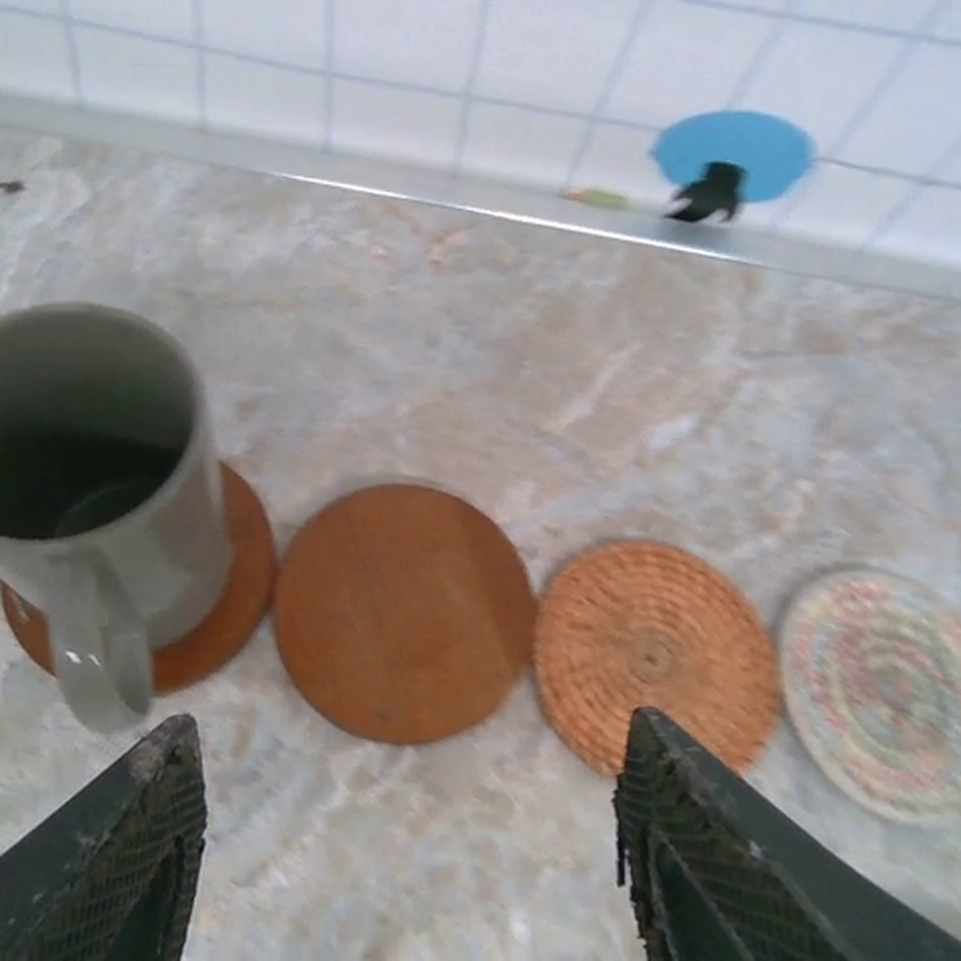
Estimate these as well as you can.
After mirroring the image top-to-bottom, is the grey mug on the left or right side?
Left
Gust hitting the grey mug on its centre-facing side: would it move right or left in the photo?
Left
